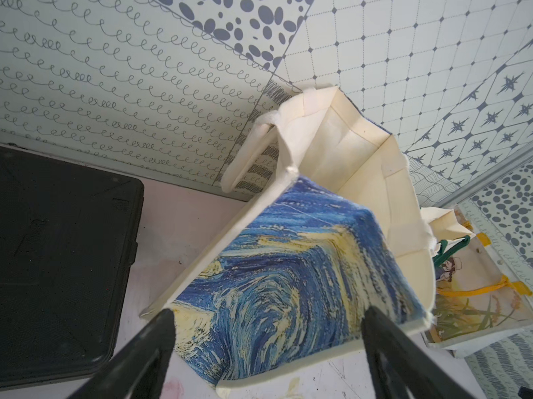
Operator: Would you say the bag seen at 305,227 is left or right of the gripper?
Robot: right
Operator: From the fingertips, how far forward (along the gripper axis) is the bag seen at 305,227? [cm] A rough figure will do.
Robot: 8cm
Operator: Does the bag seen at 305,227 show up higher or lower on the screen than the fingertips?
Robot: higher
